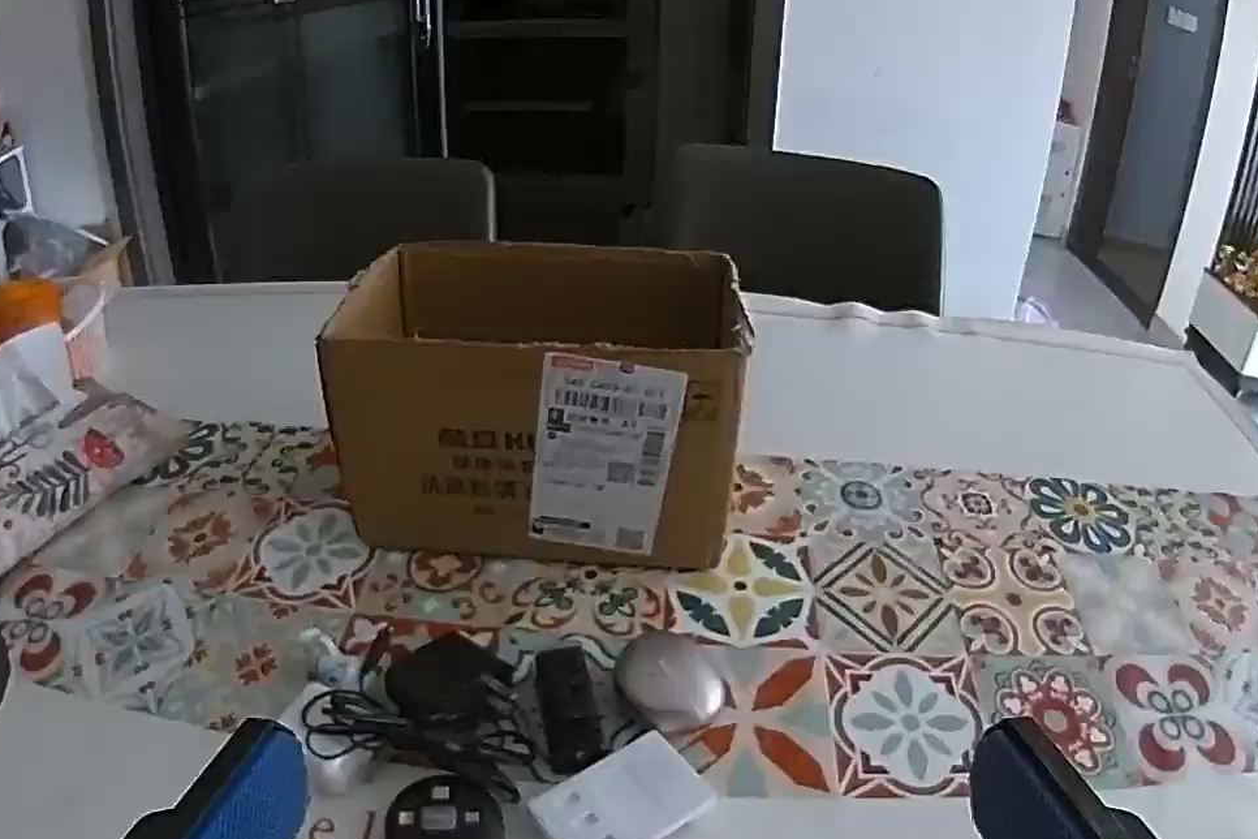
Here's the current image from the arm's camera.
### Hey, quick one: is the cardboard box at <442, 347> or the grey oval mouse at <673, 682> the smaller object in real life? Return JSON.
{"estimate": "grey oval mouse"}

### right or left: where does the grey oval mouse at <673, 682> have to go to get to the cardboard box at <442, 347>? Return JSON.
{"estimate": "left"}

### Which direction on screen, down or up, brings the grey oval mouse at <673, 682> to the cardboard box at <442, 347>? Return JSON.
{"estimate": "up"}

